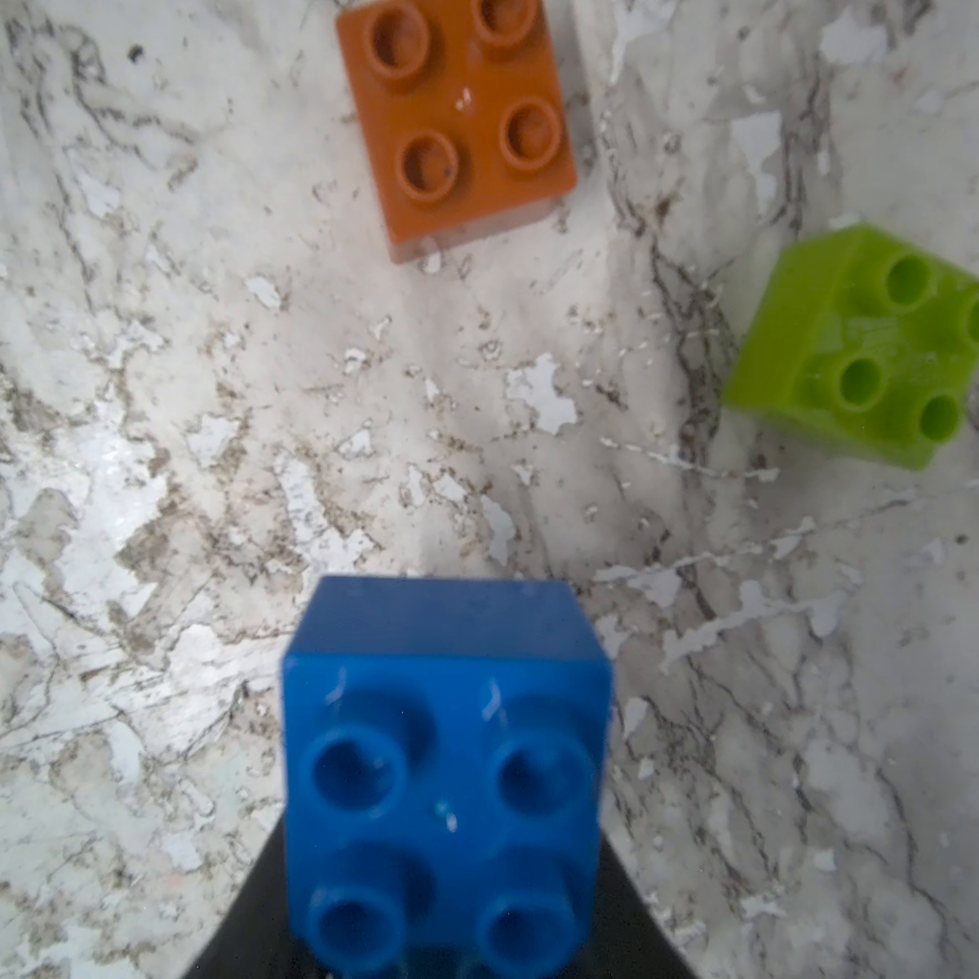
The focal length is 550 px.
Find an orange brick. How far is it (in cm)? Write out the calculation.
Pixel: (458, 118)
Opposite edges: (364, 136), (561, 86)
Size in pixels = √((561 - 364)² + (136 - 86)²) = 203 px
Actual size ≈ 3.1 cm
Depth = focal length · actual size / size in pixels = 550 · 3.1 / 203 = 8.4 cm
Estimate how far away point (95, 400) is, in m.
0.109
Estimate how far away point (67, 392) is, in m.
0.109
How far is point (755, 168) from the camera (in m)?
0.108
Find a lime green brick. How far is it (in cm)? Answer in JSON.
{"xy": [870, 348], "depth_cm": 9.7}
